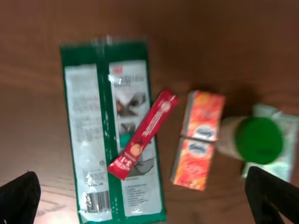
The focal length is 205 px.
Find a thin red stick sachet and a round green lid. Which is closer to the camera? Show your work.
Thin red stick sachet: at (143, 134), depth: about 32.0 cm
Round green lid: at (257, 140), depth: about 27.6 cm
Depths: 27.6 < 32.0
Answer: round green lid
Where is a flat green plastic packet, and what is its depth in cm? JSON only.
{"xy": [103, 100], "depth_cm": 32.1}
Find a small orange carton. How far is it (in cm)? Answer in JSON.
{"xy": [193, 165], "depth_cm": 31.9}
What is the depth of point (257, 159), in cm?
27.6
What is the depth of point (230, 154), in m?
0.317
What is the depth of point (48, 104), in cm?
32.7
